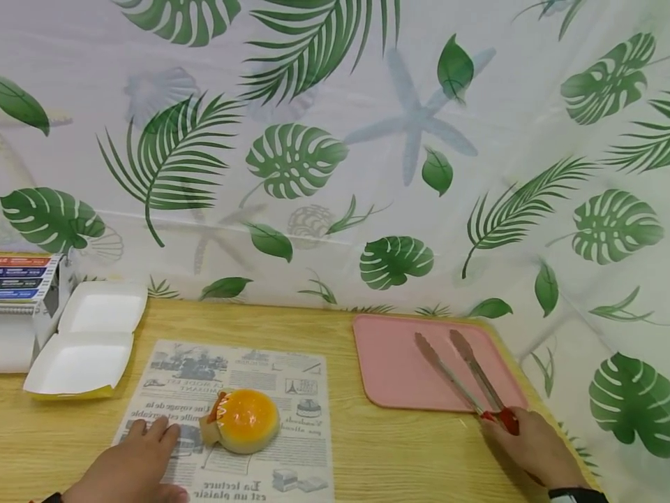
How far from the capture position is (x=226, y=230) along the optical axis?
0.610 metres

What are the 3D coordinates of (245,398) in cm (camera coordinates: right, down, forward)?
(-13.0, 23.5, 51.4)

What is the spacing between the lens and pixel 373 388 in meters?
0.631

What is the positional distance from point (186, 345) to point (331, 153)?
17.15 inches

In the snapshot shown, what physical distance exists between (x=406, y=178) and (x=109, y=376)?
0.553 meters

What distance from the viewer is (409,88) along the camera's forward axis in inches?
19.48

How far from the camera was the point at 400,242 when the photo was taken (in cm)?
66.5

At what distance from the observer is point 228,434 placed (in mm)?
483

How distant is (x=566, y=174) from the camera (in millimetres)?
646

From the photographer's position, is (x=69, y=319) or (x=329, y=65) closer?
(x=329, y=65)

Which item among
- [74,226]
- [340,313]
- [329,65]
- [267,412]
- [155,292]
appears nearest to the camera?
[329,65]

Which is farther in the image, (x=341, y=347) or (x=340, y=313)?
(x=340, y=313)

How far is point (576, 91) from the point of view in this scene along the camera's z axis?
1.698 feet

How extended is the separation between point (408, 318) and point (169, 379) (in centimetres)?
49.8

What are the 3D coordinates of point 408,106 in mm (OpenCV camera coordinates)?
(101, -223, 510)

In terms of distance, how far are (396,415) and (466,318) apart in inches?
14.21

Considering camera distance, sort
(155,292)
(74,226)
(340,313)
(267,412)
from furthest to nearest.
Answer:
(340,313) > (155,292) > (74,226) > (267,412)

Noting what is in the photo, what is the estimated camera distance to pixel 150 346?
0.600 m

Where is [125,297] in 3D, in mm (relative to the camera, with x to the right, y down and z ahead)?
(-388, 94, 642)

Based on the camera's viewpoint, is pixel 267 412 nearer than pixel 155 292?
Yes

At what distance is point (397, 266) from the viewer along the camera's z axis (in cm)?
69.4

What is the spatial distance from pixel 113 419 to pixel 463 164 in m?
0.662

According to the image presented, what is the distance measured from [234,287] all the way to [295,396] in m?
0.246
